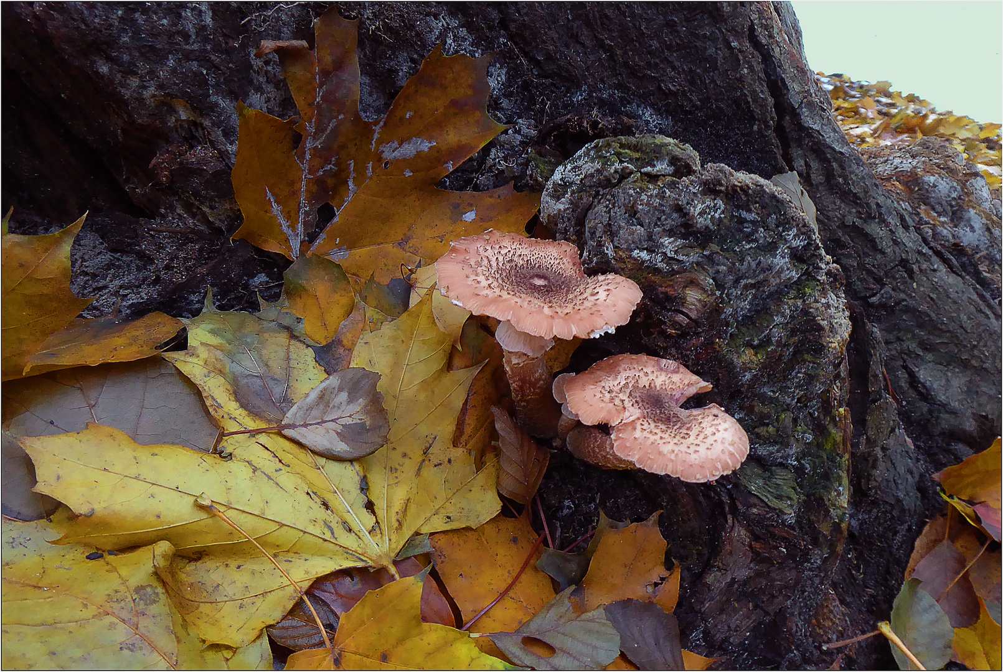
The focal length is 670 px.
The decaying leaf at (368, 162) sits 268 mm from the camera.
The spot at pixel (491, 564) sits 228 mm from the camera.
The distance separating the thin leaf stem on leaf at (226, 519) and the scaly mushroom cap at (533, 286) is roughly 121 mm.
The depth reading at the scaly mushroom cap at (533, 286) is 224 mm.
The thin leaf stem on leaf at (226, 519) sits 204 mm from the camera.
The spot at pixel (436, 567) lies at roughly 221 mm from the camera.
